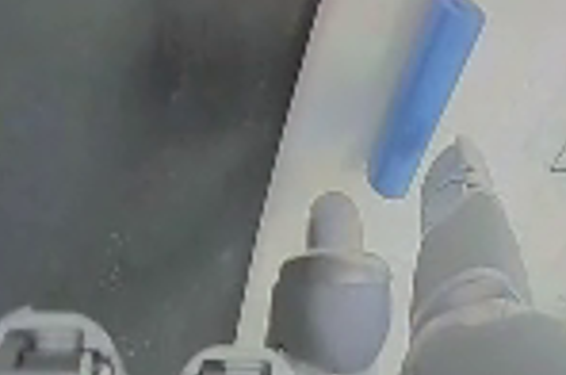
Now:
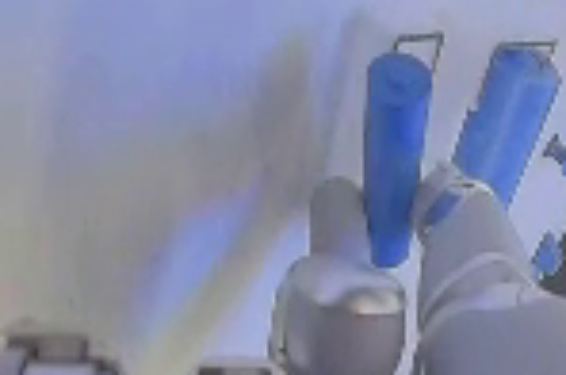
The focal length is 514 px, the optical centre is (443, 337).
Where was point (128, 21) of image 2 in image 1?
out of view
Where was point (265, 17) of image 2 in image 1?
out of view
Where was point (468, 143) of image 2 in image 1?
out of view
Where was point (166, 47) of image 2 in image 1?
out of view
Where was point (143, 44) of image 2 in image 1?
out of view
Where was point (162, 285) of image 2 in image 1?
[443, 136]
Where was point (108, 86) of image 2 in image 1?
out of view
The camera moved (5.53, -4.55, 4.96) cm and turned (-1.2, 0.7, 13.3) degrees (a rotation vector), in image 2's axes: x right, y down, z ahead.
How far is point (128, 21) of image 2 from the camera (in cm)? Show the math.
Same point in image 1: out of view, so can't triangulate
Depth ~ 7.5 cm
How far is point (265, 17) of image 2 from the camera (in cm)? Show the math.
Same point in image 1: out of view, so can't triangulate
Depth ~ 9.8 cm
